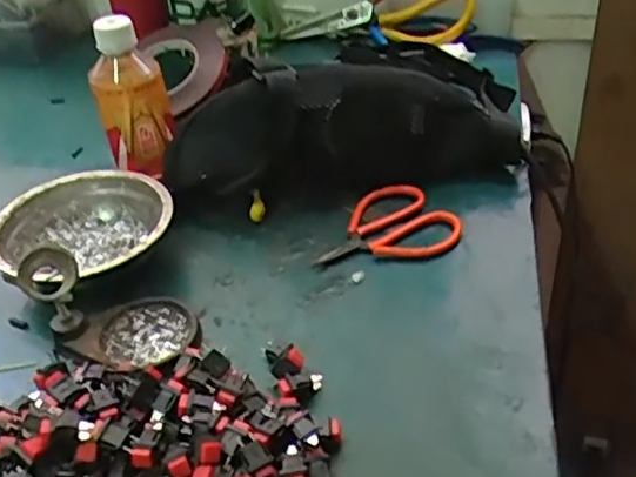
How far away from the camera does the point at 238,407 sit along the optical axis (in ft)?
1.27

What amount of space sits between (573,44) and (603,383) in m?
0.58

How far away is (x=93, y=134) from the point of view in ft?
2.15

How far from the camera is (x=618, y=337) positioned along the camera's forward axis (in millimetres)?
1009

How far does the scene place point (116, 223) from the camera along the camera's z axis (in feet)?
1.73

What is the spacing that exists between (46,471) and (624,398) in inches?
35.86

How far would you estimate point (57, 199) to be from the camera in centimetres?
53.5

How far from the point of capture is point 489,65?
0.62m

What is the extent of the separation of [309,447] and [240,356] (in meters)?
0.10

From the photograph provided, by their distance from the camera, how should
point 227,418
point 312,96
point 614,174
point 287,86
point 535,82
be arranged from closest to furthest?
1. point 227,418
2. point 287,86
3. point 312,96
4. point 535,82
5. point 614,174

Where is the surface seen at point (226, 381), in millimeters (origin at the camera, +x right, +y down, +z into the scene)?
(-52, 82, 397)

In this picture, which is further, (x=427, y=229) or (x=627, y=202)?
(x=627, y=202)

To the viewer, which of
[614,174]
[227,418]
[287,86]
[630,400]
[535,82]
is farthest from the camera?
[630,400]

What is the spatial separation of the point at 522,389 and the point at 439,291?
90 mm

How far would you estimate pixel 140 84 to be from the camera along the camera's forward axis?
549 mm

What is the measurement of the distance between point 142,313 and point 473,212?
0.25m

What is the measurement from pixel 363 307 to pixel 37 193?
0.865 feet

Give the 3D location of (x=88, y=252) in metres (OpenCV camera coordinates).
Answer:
(-0.166, 0.010, 0.506)

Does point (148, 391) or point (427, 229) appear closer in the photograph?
point (148, 391)

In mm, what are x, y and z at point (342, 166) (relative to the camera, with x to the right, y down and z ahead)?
(21, -60, 577)

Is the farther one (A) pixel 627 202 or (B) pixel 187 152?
(A) pixel 627 202

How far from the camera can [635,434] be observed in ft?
3.38

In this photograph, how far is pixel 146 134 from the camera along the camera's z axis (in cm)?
57.1
